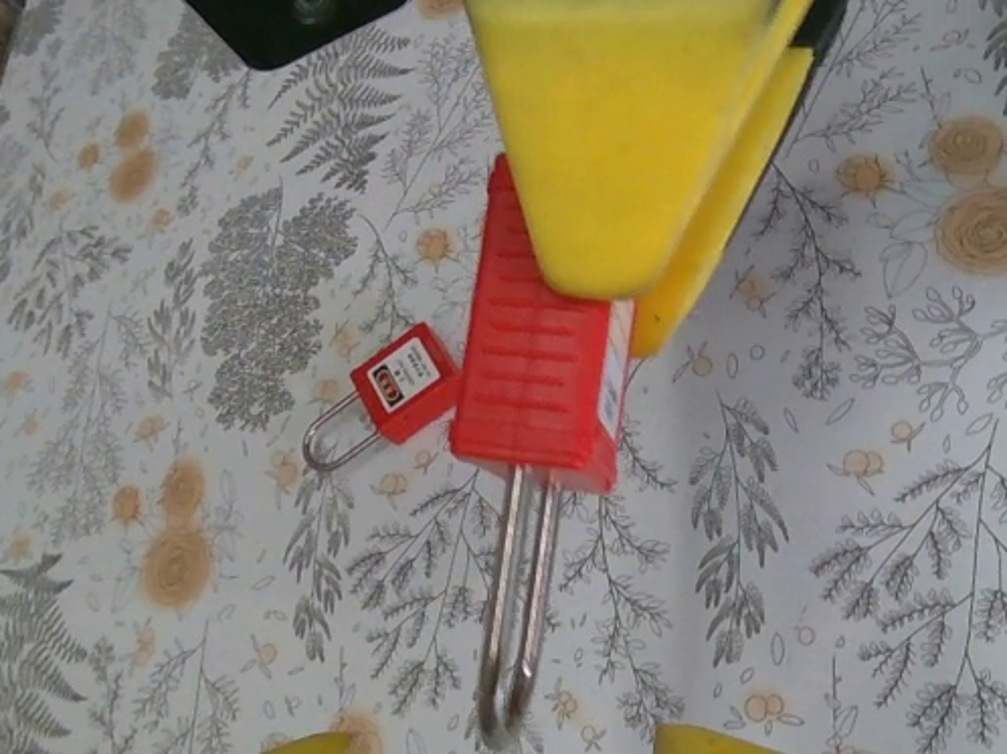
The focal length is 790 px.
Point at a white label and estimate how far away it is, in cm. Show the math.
Location: (409, 368)
Edge pixels: (376, 394), (429, 356)
Size in pixels = √((429 − 376)² + (394 − 356)²) = 65 px
Real size ≈ 3.0 cm
Depth = focal length × real size ÷ size in pixels = 790 × 3.0 ÷ 65 = 36.5 cm
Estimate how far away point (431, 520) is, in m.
0.362
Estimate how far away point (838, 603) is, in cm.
28.9
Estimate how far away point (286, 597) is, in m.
0.379
